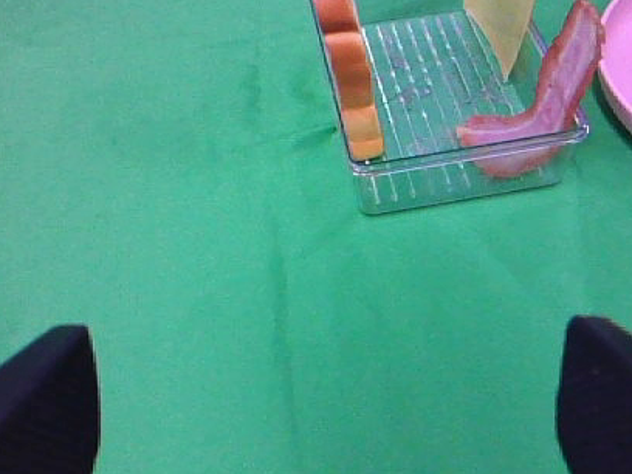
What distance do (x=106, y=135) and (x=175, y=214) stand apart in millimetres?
88

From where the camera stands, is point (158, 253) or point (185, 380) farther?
point (158, 253)

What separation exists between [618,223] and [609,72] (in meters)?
0.109

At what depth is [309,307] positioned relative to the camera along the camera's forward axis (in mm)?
416

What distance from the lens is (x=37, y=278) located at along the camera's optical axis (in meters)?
0.441

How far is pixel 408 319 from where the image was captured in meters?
0.407

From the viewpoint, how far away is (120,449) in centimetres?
37.9

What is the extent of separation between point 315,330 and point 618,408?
0.310 meters

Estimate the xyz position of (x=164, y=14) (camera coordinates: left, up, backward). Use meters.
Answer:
(0.116, 0.170, -0.575)

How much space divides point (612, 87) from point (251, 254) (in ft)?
0.786

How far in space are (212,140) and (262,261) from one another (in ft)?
0.336

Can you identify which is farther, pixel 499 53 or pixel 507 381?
pixel 499 53

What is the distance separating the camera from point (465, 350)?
0.395m

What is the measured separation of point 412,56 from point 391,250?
6.47 inches

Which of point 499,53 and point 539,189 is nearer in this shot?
point 539,189

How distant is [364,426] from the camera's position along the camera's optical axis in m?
0.376

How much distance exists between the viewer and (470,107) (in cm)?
49.3

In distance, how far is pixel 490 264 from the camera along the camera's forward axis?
1.388ft

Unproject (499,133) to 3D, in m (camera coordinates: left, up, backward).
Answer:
(-0.110, 0.062, -0.454)

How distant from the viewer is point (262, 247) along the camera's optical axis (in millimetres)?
442

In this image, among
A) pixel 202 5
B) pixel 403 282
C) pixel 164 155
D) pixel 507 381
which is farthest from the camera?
pixel 202 5

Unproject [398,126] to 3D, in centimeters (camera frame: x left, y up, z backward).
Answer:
(-5.4, 7.1, -48.8)

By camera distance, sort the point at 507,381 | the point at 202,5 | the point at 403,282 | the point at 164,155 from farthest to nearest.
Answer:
the point at 202,5 > the point at 164,155 > the point at 403,282 > the point at 507,381
